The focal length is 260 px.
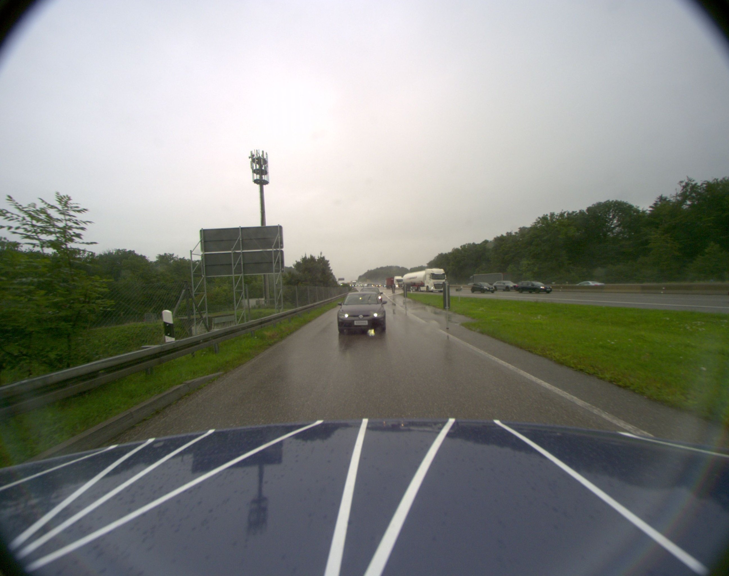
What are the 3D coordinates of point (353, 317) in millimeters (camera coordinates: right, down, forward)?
(-431, 915, 8631)

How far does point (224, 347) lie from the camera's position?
6.76 meters

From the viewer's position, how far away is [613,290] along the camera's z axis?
29.0 meters

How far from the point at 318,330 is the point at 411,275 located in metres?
41.2

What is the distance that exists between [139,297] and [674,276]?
96.7 metres

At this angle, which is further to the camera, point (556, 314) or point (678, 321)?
point (556, 314)

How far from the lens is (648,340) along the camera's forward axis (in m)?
6.28

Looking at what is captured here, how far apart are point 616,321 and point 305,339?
11914mm

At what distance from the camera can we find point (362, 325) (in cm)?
896

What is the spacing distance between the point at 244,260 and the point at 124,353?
33.3 ft

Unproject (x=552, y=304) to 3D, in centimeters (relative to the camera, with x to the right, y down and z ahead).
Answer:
(1095, 77, 1503)

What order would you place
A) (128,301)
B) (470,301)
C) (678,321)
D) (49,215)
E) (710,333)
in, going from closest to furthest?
(49,215) → (128,301) → (710,333) → (678,321) → (470,301)

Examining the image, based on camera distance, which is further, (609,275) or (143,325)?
(609,275)

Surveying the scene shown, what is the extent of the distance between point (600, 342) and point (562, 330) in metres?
2.06

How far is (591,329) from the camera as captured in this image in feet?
27.4

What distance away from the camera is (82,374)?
3.48 meters

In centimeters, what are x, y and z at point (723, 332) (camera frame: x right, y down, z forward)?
(1037, 119, 743)

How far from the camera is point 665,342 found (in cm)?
630

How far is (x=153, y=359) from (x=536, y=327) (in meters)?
10.5

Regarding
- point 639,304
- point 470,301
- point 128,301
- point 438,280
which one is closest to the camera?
point 128,301

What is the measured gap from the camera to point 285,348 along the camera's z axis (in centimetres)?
780

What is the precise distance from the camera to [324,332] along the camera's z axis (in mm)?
10388

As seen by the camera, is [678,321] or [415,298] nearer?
[678,321]
